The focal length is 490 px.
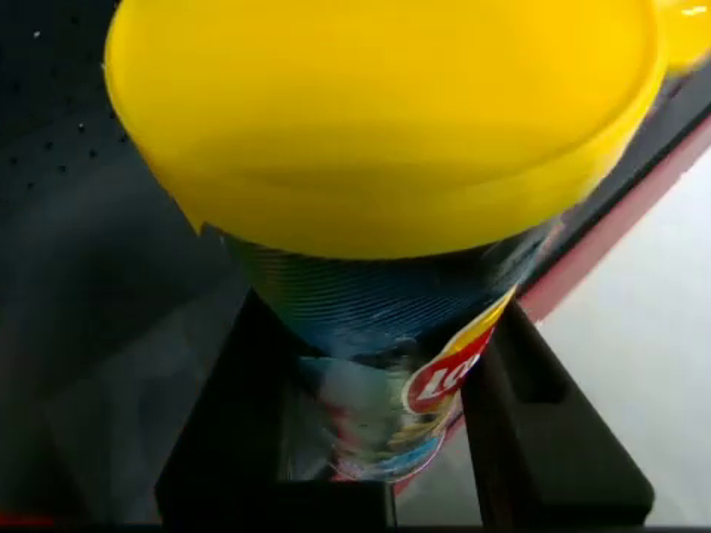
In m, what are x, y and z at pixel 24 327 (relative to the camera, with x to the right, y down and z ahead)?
(-0.211, 0.039, 0.296)

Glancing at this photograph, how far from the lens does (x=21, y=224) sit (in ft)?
1.12

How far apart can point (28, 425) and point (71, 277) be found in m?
0.10

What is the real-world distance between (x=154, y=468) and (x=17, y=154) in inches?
9.51

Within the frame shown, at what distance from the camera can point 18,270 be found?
1.048 ft

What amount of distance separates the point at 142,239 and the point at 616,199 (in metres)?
0.37

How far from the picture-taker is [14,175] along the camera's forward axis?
1.102 feet

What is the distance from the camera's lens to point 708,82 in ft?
1.60

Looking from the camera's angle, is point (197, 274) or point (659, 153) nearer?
point (197, 274)

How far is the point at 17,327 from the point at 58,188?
0.12 meters

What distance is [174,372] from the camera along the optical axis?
286 millimetres

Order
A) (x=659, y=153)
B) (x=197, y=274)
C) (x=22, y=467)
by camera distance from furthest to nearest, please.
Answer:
(x=659, y=153) > (x=197, y=274) > (x=22, y=467)

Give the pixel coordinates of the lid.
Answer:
(382, 119)

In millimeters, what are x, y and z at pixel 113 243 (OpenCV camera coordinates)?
(-173, -16, 337)

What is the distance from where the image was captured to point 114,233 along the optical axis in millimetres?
342

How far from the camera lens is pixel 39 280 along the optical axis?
316 mm

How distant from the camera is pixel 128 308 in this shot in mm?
309

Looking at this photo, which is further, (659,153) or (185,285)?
(659,153)
